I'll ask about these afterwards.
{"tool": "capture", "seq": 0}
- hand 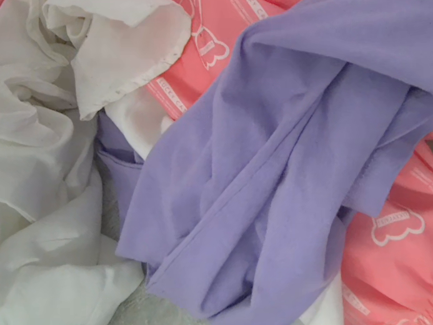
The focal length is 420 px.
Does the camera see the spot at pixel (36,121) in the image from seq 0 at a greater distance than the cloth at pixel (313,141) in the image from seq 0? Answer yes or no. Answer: yes
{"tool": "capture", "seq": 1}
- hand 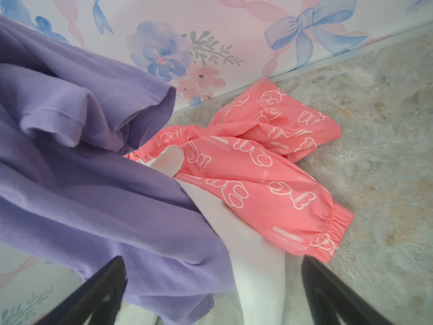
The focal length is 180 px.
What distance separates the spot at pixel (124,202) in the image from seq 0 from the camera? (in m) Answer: Looking through the camera, the spot at pixel (124,202) in the image from seq 0 is about 0.391 m away.
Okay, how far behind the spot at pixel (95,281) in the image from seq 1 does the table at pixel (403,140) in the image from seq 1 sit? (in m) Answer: The range offset of the table at pixel (403,140) in the image from seq 1 beyond the spot at pixel (95,281) in the image from seq 1 is 0.179 m.
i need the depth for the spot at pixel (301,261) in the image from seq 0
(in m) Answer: Along the camera's viewing axis, the spot at pixel (301,261) in the image from seq 0 is 0.211 m out.
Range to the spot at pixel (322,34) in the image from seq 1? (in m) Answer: The range from the camera to the spot at pixel (322,34) in the image from seq 1 is 0.334 m.
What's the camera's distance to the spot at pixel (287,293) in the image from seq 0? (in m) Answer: The distance between the lens and the spot at pixel (287,293) in the image from seq 0 is 0.225 m.
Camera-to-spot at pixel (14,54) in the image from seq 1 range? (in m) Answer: Looking through the camera, the spot at pixel (14,54) in the image from seq 1 is about 0.141 m away.
